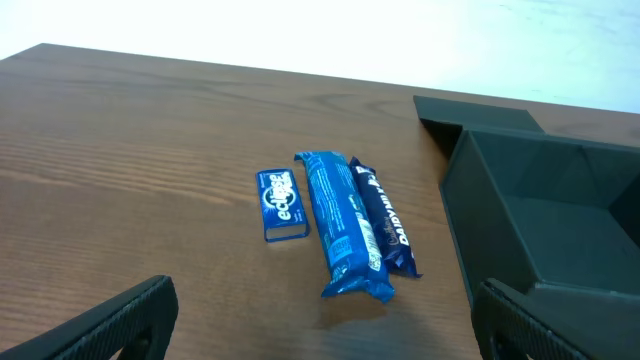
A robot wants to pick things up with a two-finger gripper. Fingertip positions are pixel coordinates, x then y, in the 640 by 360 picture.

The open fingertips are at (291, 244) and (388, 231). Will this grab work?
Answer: Yes

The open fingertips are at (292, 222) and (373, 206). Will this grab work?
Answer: Yes

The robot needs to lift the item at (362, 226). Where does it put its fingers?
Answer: [[303, 241], [369, 207]]

